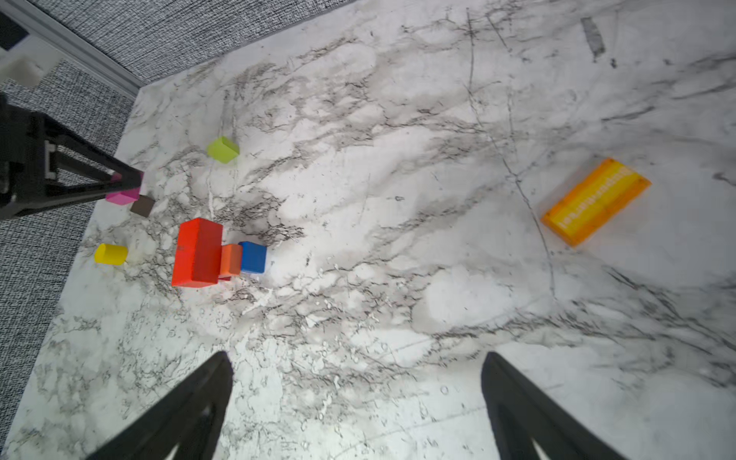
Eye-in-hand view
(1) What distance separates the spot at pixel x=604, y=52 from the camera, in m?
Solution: 0.212 m
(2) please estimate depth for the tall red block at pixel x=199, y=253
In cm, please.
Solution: 25.0 cm
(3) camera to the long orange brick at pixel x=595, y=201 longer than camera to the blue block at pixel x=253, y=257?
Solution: no
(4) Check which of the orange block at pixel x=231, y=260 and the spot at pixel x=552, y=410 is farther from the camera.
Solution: the orange block at pixel x=231, y=260
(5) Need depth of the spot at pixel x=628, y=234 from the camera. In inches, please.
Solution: 6.9 in
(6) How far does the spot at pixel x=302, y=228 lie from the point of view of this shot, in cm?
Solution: 29.3 cm
